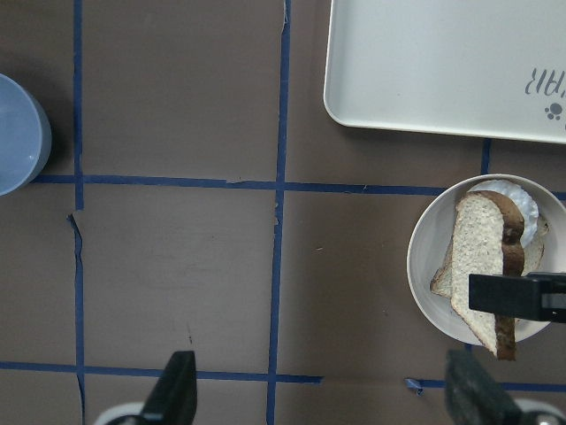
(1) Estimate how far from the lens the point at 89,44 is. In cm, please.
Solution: I'd say 47.4 centimeters.
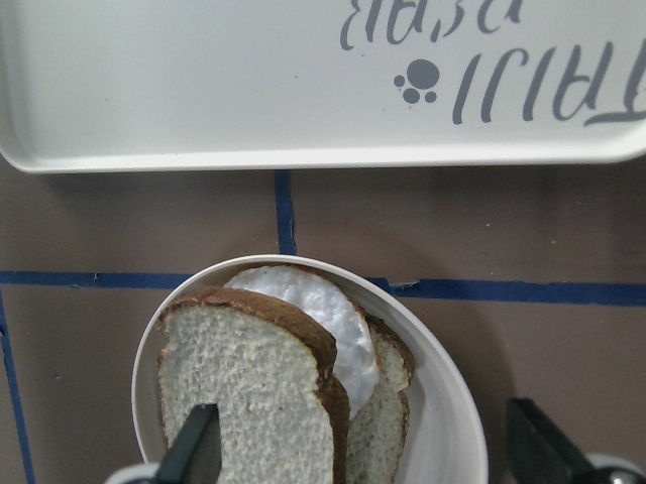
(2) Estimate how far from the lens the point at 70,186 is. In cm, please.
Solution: I'd say 30.1 centimeters.
